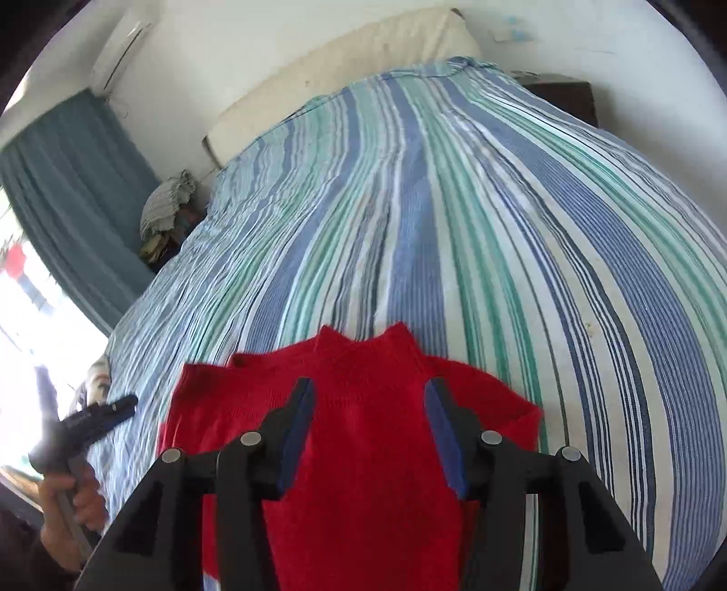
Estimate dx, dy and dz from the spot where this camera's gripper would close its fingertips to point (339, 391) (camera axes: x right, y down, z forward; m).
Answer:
(-0.023, 0.025, 0.085)

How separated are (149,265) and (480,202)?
2.221m

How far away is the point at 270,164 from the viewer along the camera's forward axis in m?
1.072

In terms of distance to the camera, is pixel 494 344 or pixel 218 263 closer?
pixel 494 344

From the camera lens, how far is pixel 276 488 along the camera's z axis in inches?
2.42

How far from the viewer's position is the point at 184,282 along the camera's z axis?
744mm

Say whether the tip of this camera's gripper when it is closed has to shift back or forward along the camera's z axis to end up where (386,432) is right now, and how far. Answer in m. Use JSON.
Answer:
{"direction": "forward", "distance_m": 0.050}

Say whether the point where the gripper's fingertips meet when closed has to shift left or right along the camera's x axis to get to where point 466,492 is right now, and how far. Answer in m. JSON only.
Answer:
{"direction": "right", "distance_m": 0.026}

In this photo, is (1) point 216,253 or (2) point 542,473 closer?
(2) point 542,473

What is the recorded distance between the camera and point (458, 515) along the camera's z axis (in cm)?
12.4

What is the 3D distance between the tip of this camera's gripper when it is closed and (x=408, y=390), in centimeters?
7.1

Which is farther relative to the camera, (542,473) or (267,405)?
(267,405)

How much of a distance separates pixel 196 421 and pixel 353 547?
8.77 inches

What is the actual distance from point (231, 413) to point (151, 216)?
2161 mm

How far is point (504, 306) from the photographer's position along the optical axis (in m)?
0.205

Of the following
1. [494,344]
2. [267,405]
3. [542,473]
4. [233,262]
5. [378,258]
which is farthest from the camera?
[233,262]

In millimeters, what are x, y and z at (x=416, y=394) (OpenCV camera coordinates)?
(34, 56, 188)

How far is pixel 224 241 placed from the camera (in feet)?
2.589

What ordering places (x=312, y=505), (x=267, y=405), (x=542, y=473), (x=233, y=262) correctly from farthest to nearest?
1. (x=233, y=262)
2. (x=267, y=405)
3. (x=312, y=505)
4. (x=542, y=473)

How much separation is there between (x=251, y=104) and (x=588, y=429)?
174.5 cm

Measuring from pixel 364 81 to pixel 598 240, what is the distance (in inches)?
48.29

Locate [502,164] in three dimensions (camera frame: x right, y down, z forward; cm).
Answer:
(20.3, -22.4, 34.1)

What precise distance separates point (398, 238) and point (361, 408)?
21.4cm

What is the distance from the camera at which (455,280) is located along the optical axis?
0.247 m

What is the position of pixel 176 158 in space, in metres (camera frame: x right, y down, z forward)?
(-1.518, -1.227, 1.578)

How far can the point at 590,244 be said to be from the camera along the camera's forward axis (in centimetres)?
18.7

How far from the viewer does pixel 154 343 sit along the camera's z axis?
559 mm
